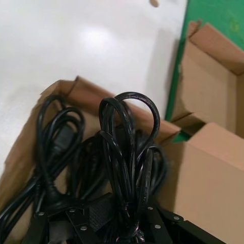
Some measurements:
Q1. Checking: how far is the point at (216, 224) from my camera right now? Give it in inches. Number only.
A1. 11.5

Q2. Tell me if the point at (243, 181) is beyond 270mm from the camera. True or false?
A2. True.

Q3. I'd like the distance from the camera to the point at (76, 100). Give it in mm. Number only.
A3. 288

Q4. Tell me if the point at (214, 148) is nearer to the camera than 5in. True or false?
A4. False.

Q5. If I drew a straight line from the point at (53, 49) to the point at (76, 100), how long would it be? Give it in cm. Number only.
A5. 10.5

